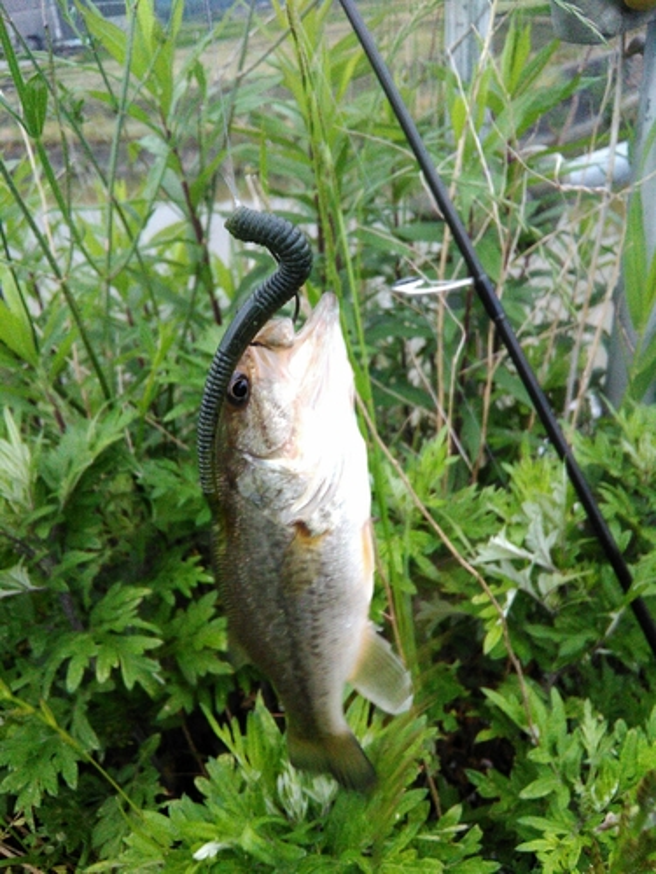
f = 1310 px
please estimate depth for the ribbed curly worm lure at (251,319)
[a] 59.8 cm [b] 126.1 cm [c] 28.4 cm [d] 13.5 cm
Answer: a
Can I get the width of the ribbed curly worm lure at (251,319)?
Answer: 1.3 cm
